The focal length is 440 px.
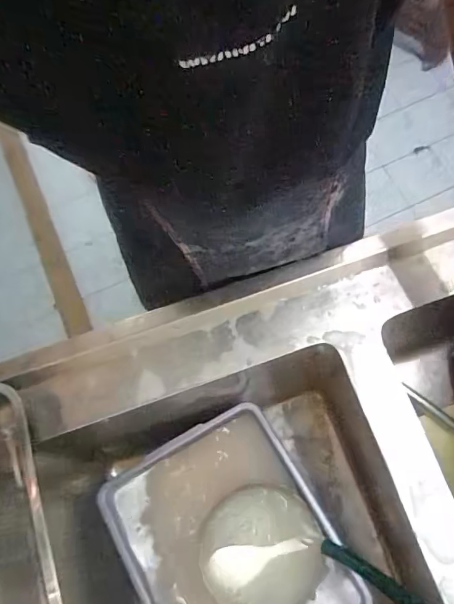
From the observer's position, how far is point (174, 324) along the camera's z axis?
2.056 feet

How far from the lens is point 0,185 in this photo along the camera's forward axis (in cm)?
212.9

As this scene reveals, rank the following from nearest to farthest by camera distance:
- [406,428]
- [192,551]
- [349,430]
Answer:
[406,428], [192,551], [349,430]

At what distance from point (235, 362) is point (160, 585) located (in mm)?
391

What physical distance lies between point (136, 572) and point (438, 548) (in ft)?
1.538

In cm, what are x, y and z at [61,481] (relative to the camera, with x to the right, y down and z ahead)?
(-25.4, 28.9, 71.5)

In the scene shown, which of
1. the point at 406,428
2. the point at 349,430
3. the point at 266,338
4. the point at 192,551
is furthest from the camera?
the point at 349,430

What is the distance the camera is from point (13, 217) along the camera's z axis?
6.975 feet

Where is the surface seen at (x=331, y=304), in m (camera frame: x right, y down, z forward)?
(0.152, 0.008, 0.615)

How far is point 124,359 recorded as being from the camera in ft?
2.023

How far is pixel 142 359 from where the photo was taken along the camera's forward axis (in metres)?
0.616

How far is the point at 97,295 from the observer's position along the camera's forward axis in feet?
5.141

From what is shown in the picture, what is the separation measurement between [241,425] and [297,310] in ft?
0.810

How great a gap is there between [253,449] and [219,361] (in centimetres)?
21.8

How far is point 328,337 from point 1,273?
1790mm

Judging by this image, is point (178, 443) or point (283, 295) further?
point (178, 443)

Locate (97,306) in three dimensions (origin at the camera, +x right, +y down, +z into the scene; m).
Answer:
(-0.411, 0.033, 1.560)

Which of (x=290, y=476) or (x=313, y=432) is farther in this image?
(x=313, y=432)

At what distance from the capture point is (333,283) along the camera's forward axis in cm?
62.9

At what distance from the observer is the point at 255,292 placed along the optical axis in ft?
2.118

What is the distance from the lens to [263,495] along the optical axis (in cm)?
71.0

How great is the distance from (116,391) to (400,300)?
407 mm
